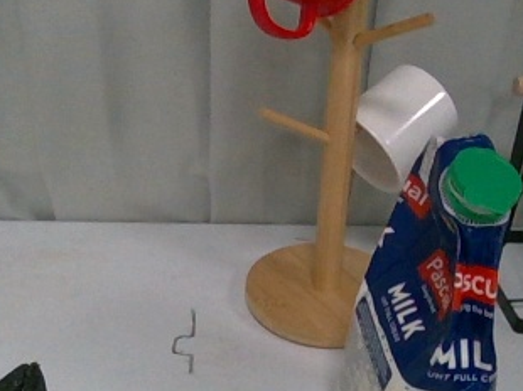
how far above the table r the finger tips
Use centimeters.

25.8 cm

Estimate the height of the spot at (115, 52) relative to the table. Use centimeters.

17.6 cm

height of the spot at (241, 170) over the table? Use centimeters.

6.9 cm

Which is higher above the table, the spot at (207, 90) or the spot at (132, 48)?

the spot at (132, 48)

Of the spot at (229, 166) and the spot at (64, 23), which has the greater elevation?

the spot at (64, 23)

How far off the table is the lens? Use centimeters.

32.9 cm

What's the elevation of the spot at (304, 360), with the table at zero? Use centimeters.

0.0 cm

